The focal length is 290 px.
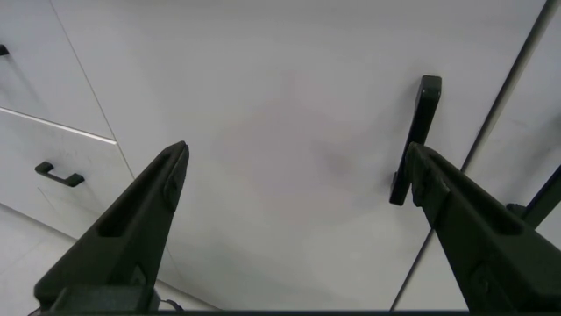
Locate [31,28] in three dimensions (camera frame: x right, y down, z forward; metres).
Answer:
(-0.278, -0.145, 0.320)

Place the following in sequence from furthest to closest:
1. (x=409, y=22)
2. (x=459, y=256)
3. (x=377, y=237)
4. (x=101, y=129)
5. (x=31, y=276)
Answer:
(x=31, y=276) > (x=101, y=129) > (x=377, y=237) > (x=409, y=22) > (x=459, y=256)

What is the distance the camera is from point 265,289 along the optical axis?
0.46 m

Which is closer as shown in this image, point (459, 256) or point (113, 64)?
point (459, 256)

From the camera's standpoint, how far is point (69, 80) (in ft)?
1.16

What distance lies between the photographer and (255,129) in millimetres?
269

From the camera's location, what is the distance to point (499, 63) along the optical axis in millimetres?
156

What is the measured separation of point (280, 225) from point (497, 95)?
243 millimetres

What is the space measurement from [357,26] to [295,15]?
4.2 cm

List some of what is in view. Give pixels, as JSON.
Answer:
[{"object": "upright black door handle", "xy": [419, 136]}]

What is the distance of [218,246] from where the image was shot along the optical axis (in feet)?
1.46

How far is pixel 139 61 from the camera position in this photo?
0.28 m

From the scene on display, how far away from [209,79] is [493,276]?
242mm

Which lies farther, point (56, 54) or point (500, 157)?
point (56, 54)

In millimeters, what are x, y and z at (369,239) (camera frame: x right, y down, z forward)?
(91, 81, 281)

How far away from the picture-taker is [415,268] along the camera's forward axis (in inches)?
10.91

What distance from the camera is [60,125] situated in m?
0.44
